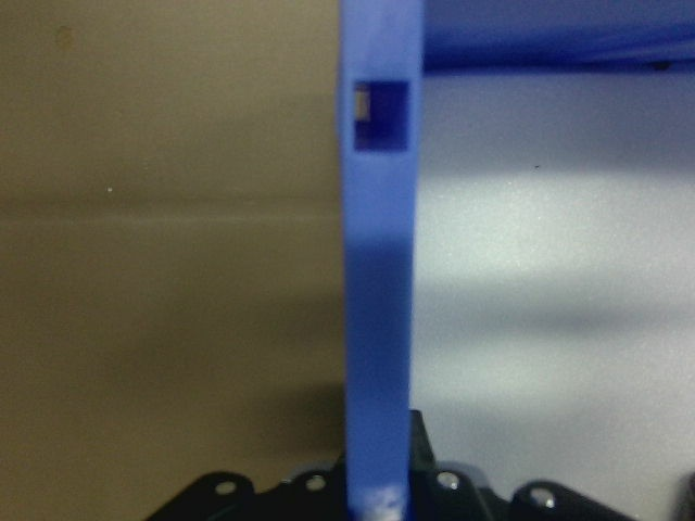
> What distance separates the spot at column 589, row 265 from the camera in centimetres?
23.3
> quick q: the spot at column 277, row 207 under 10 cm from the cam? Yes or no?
no
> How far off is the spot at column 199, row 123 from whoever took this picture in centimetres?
22.1
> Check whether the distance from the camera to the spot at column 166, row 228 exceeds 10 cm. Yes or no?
yes
